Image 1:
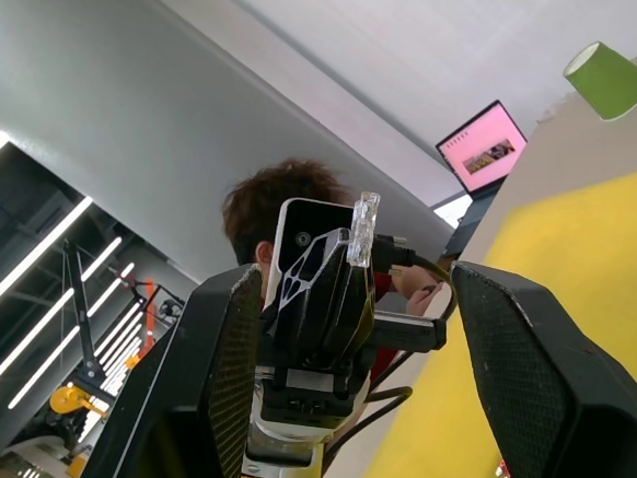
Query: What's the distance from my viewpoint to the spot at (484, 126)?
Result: Around 119.5cm.
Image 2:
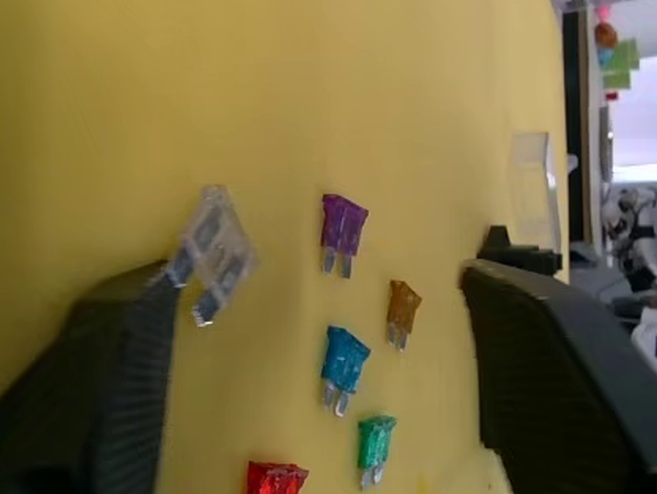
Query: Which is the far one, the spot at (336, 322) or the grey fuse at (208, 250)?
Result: The spot at (336, 322).
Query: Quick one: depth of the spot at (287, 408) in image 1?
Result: Around 17.7cm.
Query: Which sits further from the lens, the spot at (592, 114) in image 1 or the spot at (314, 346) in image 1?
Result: The spot at (592, 114) in image 1.
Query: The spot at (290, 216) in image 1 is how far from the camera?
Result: Around 22.3cm.
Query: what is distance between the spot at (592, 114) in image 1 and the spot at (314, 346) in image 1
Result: Around 64.0cm.
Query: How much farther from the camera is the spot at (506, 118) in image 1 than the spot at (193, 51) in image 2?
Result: 102.6cm.
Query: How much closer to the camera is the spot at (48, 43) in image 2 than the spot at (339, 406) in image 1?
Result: 10.1cm.
